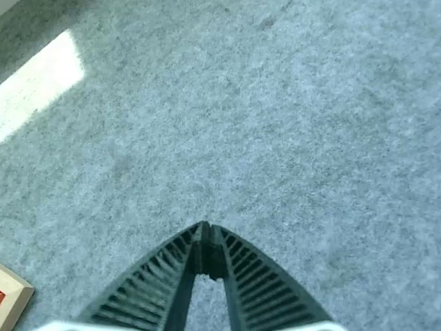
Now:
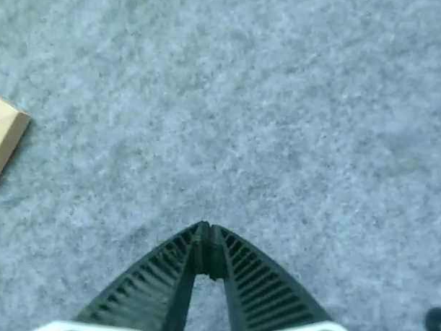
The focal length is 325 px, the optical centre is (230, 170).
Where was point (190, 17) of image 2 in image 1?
[163, 179]
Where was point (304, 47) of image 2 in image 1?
[249, 190]
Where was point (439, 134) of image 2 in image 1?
[366, 245]
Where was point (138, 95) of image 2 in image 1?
[125, 246]
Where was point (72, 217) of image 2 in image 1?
out of view
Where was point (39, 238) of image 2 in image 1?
out of view
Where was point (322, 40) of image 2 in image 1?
[261, 183]
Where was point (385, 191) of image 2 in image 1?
[334, 302]
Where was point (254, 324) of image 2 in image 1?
on the gripper
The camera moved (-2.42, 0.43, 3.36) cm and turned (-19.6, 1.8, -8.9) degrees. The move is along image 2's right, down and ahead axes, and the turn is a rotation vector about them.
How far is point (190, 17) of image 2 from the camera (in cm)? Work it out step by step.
In image 1: (163, 179)
Lens distortion: small
Corrected for the turn = (163, 179) rotated by (19.6, -1.8, 8.9) degrees = (157, 52)
Shift in y = 52 − 17 = 35 px
Pixels from centre = 52 − 170 = -118 px
Depth = (focal length × move down − pixels from centre × move ahead) / shift = (325 × 0.43 − (-118) × 3.36) / 35 = (139.75 − (-396.48)) / 35 = 536.23 / 35 = 15.3 cm
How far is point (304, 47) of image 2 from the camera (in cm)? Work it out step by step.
In image 1: (249, 190)
Lens distortion: small
Corrected for the turn = (249, 190) rotated by (19.6, -1.8, 8.9) degrees = (245, 79)
Shift in x = 245 − 304 = -59 px
Pixels from centre = 245 − 230 = 15 px
Depth = (focal length × move right − pixels from centre × move ahead) / shift = (325 × (-2.42) − 15 × 3.36) / (-59) = (-786.5 − 50.4) / (-59) = -836.9 / (-59) = 14.2 cm
